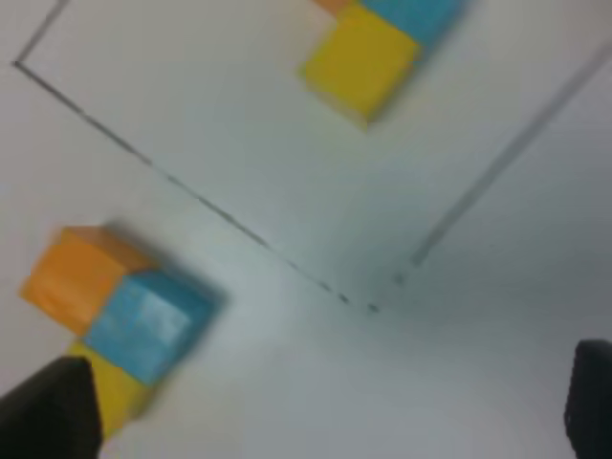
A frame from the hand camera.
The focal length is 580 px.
**Question:** How far back is the surface at x=9, y=21 relative to the surface at x=112, y=355, as seen by the camera? Measure in mm. Number only.
**Answer:** 46

**Question:** How far from the camera would you say the surface at x=243, y=124 is? Measure in mm. Number only.
**Answer:** 309

**Question:** How much distance separates the camera from the surface at x=138, y=245? Measure in mm. Number only.
**Answer:** 312

**Question:** Give me the depth of the surface at x=20, y=262. Measure in mm. Number only.
**Answer:** 323

